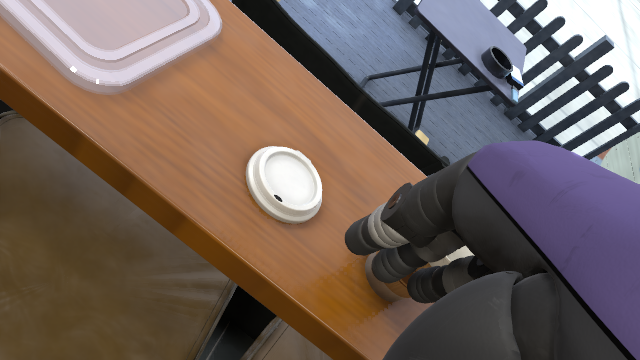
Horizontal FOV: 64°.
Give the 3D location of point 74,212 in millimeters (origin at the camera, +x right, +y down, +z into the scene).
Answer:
(-337, 45, 705)

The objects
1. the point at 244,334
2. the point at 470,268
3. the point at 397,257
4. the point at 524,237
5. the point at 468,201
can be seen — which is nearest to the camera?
the point at 524,237

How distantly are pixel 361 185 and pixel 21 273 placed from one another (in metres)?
0.430

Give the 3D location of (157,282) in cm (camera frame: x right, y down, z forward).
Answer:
(-22.8, 14.4, 72.1)

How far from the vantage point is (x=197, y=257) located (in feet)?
2.537

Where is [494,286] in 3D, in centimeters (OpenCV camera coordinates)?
(2.8, 1.7, 8.2)

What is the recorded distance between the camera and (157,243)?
74.9cm

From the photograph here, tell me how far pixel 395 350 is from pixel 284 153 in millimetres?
463

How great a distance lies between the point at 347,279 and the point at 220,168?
0.171 meters

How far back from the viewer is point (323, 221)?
548 mm

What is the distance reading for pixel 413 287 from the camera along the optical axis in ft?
0.679

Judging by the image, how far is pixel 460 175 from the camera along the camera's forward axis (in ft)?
0.414

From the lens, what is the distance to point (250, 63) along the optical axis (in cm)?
61.0

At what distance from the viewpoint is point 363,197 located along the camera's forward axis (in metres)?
0.605

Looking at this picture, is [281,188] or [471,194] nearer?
[471,194]

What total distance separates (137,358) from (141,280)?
0.345 feet

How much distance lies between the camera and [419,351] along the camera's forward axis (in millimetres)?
83

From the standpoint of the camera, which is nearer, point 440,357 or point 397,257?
point 440,357

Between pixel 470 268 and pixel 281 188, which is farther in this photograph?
pixel 281 188

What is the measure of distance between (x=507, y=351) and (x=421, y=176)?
63.1 cm

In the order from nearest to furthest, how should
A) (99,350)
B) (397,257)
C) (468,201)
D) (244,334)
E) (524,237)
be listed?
1. (524,237)
2. (468,201)
3. (397,257)
4. (99,350)
5. (244,334)

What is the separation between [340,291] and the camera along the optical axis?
0.513 metres
